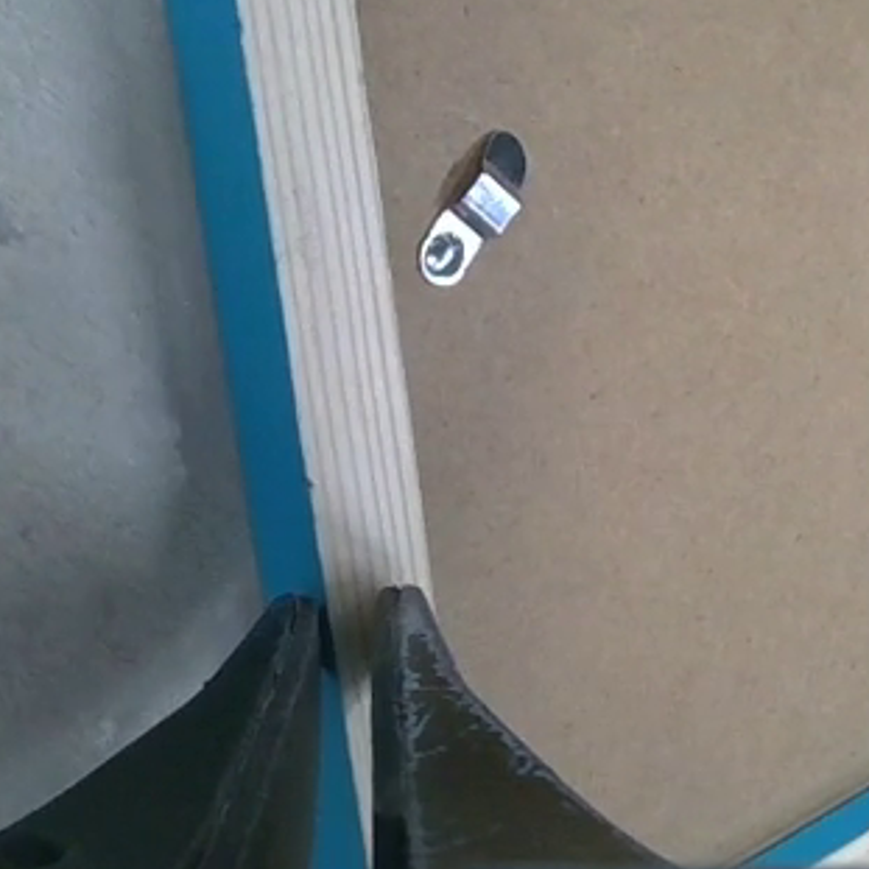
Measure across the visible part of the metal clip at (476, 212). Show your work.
Actual span ≈ 2.4 cm
Edges: (436, 283), (519, 140)
Apparent span = sqrt((519 - 436)^2 + (283 - 140)^2) = 165 px
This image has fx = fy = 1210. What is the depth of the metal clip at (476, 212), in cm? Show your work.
Depth = focal length * actual span / apparent span = 1210 * 2.4 / 165 = 17.6 cm
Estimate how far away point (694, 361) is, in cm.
19.0
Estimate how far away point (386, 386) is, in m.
0.15
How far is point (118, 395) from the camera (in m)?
0.15
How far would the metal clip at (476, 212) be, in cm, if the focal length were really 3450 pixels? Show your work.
Depth = focal length * actual span / apparent span = 3450 * 2.4 / 165 = 50.2 cm
